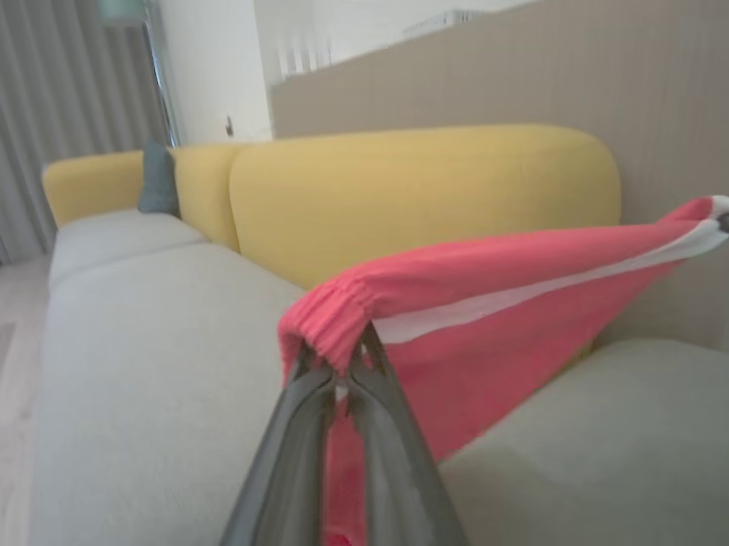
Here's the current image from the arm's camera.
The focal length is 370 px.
- Depth to the spot at column 14, row 186, please. [feet] A rough figure will do.
- 8 feet
- Depth to the spot at column 281, row 62, please. [feet] A rough figure will do.
- 5 feet
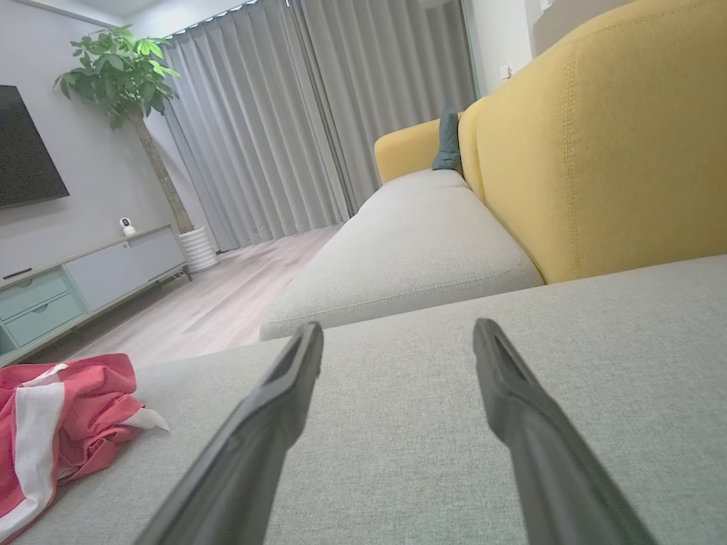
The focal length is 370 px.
- Depth to the plant near column 120, row 76, please. [feet] A rough figure will do.
- 10 feet
- Depth to the spot at column 35, row 477, please. [feet] A rough figure will do.
- 1 foot
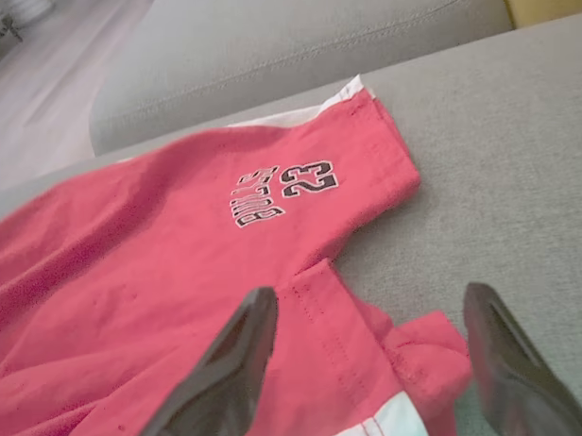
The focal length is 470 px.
- Depth to the spot at column 66, row 21, please. [feet] A rough figure will do.
- 10 feet
